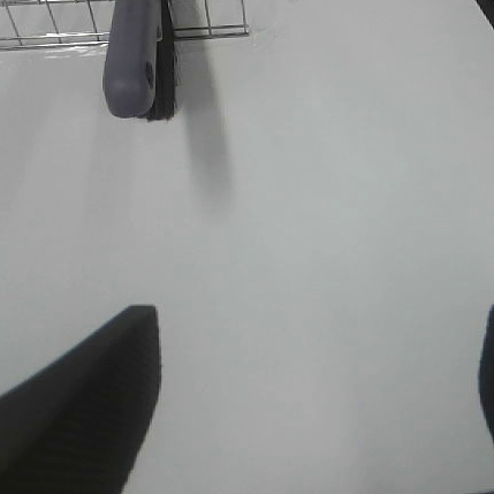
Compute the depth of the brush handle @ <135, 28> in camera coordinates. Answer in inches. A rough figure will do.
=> 15
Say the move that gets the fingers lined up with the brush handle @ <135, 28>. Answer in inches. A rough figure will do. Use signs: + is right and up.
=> -4, 2
